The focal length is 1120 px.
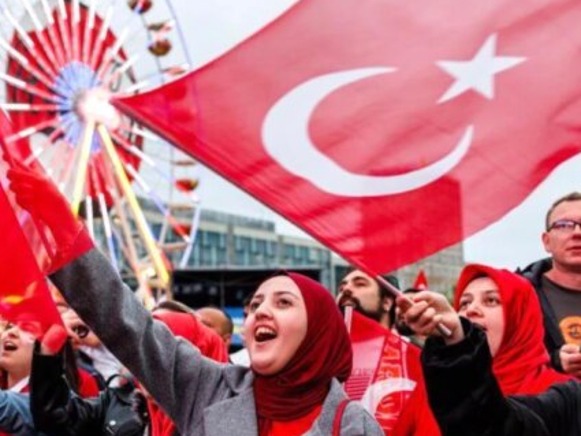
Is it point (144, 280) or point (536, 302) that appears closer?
point (536, 302)

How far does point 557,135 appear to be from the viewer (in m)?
3.67

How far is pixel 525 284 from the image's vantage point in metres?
3.57

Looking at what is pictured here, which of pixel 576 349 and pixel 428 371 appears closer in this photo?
pixel 428 371

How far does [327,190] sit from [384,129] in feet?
1.15

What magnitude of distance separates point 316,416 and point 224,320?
3.22 meters

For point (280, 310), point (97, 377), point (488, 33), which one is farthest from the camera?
point (97, 377)

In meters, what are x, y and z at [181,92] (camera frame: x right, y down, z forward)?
(-0.33, -0.38, 3.38)

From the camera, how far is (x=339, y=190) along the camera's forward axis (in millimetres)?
3356

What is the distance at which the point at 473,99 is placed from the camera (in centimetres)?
361

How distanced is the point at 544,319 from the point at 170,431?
166cm

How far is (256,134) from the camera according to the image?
11.2 feet

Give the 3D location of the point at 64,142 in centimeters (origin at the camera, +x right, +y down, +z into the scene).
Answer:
(-385, -128, 1892)

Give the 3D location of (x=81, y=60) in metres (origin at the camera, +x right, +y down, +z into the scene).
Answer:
(-3.69, -2.78, 19.61)

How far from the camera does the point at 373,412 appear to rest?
4.09 metres

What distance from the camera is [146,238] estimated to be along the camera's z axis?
2024cm

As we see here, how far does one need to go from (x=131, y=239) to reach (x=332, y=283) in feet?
45.9

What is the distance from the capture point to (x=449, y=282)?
37749mm

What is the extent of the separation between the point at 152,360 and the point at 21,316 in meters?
0.66

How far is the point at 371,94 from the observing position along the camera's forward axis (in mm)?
3592

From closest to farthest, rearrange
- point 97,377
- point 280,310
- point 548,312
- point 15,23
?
point 280,310
point 548,312
point 97,377
point 15,23

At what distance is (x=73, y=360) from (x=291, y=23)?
207 centimetres

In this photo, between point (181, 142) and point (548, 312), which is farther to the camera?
point (548, 312)
